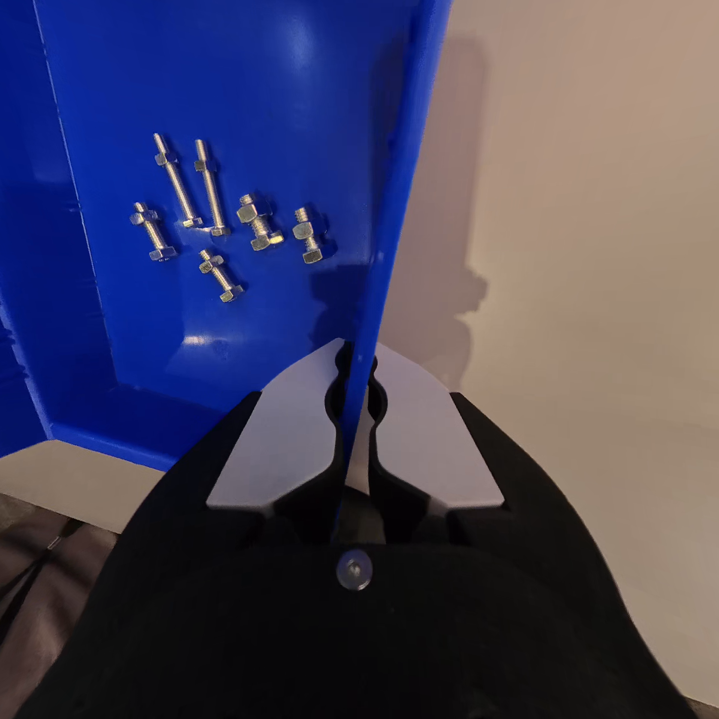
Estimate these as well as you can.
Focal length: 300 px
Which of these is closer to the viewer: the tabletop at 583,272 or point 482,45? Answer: It's point 482,45.
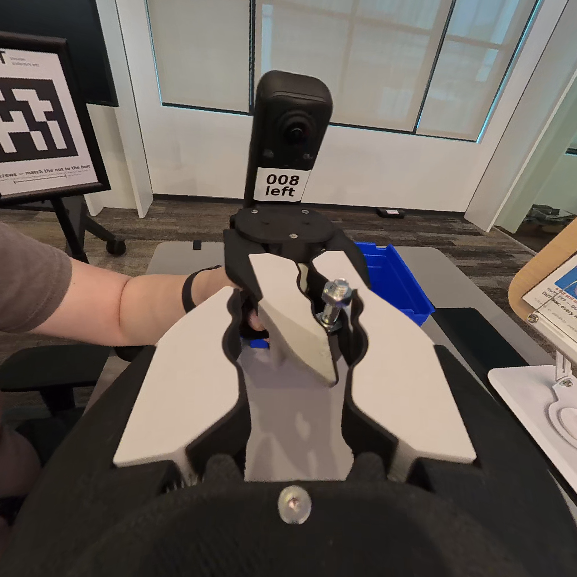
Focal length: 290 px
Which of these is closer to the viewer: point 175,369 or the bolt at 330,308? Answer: It's point 175,369.
